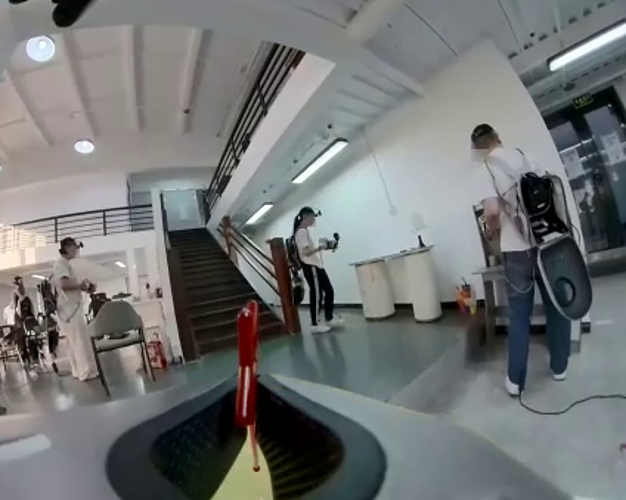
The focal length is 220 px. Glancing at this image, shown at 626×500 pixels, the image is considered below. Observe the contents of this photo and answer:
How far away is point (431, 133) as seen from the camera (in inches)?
91.14

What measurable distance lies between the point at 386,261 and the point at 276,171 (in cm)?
230.8

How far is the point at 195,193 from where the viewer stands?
19.509ft

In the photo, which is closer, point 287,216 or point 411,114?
point 411,114

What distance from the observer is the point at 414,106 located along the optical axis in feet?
7.844

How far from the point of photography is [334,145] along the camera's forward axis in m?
2.701

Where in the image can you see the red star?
(247,365)

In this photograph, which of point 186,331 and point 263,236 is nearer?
point 186,331

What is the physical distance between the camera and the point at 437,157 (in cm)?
233.1

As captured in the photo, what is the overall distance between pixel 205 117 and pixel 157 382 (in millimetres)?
7003

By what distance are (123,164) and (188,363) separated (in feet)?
20.514

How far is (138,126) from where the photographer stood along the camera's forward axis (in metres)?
4.867

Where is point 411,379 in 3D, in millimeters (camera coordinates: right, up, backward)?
(629, -763, -1229)

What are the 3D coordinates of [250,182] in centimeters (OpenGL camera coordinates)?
(-95.5, 109.1, -335.7)

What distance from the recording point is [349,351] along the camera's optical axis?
1845 mm

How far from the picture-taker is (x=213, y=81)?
15.068 feet

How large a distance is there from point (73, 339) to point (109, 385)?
77.4 cm
